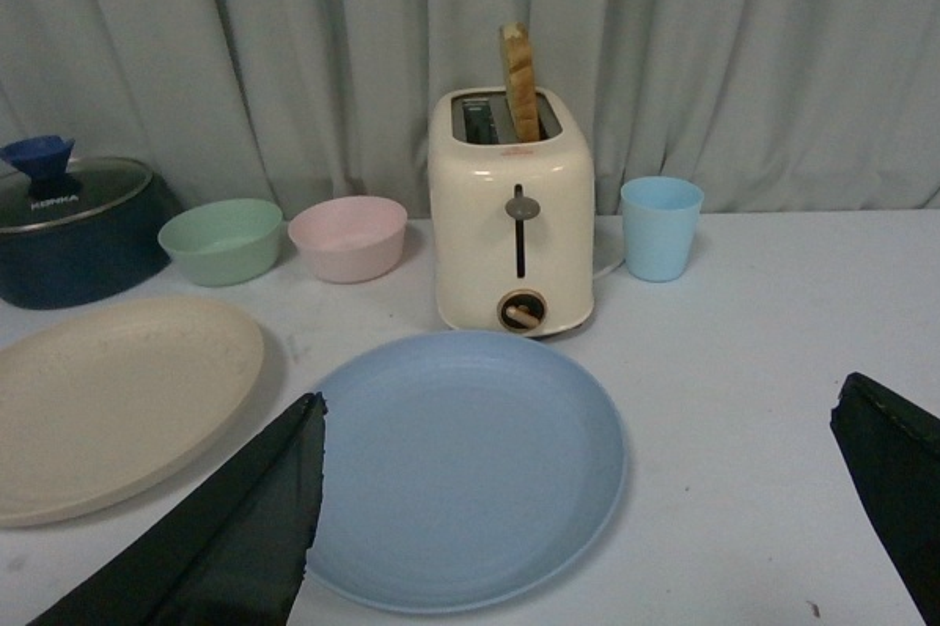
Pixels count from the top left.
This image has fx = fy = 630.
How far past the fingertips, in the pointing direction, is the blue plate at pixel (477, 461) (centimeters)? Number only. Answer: 21
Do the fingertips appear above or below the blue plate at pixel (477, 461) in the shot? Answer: above
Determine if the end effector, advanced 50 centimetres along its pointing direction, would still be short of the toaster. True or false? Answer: false
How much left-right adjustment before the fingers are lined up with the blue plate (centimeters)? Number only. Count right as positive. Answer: -3
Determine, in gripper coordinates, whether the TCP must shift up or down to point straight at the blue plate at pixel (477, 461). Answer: down
